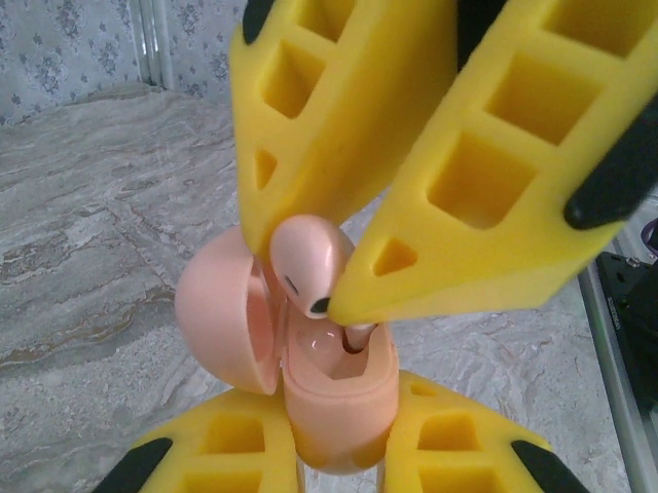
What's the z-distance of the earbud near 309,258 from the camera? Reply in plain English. I'd estimate 6.0 centimeters.
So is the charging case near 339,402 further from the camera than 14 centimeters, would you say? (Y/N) N.
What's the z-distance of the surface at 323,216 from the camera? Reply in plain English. I'd say 7.7 centimeters.
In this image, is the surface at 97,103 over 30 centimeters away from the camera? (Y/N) Y.
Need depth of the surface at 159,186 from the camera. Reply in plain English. Somewhere near 44.8 centimeters.
